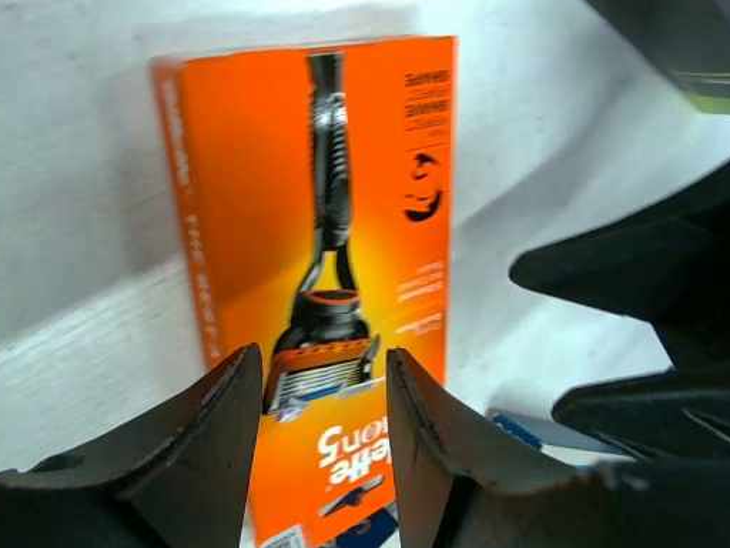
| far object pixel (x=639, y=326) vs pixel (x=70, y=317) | pixel (x=639, y=326) |
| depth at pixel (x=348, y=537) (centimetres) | 26 |
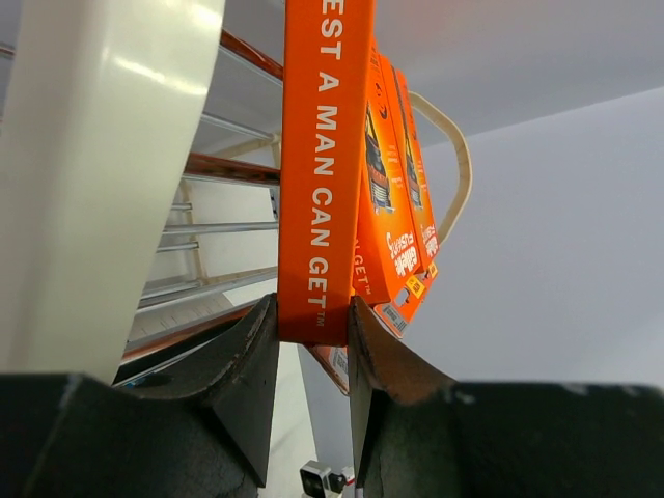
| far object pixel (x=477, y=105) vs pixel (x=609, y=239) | pixel (x=609, y=239) |
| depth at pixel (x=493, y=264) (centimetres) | 77 |
